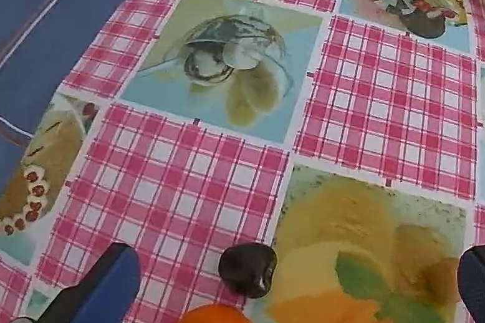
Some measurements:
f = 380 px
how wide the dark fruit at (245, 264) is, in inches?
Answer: I'd estimate 1.0 in.
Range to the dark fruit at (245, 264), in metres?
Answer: The depth is 0.174 m.
